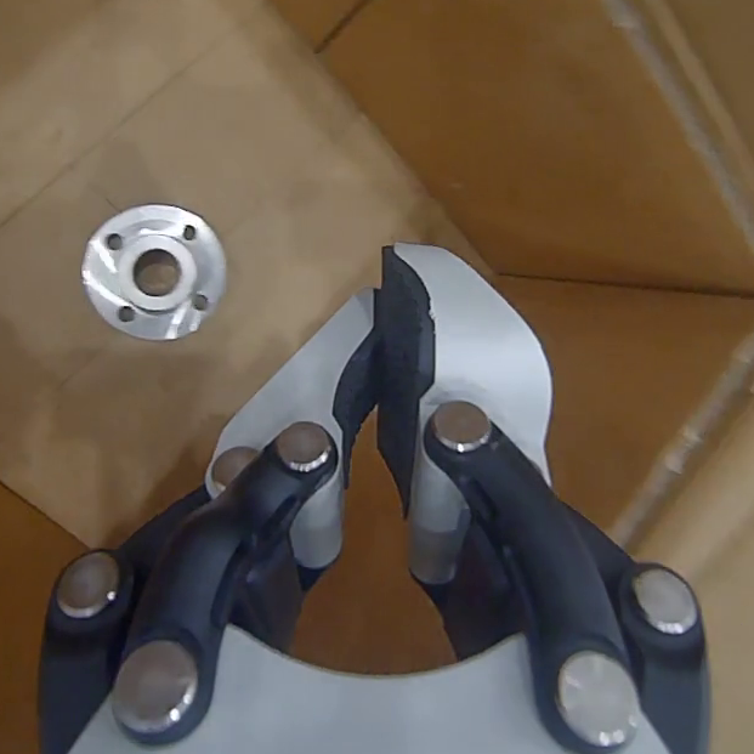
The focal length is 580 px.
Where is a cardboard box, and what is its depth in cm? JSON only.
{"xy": [742, 9], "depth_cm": 12.2}
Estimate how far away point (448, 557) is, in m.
0.092
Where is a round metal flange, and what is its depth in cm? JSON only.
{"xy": [153, 267], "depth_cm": 25.4}
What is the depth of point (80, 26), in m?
0.236
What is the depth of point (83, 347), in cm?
24.7
